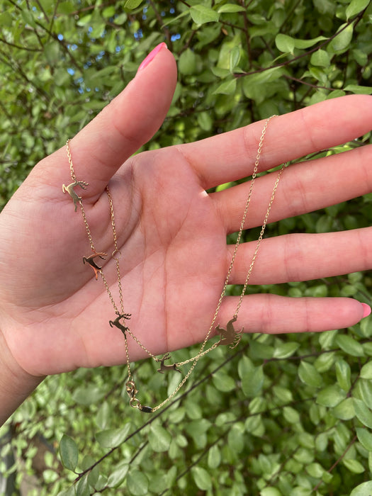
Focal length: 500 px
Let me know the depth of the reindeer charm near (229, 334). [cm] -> 17.4
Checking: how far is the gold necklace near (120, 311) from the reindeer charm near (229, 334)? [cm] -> 3.9
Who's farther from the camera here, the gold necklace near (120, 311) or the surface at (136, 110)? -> gold necklace near (120, 311)
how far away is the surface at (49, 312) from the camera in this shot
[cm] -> 17.7
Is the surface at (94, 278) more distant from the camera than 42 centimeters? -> no
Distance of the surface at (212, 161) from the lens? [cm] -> 16.6
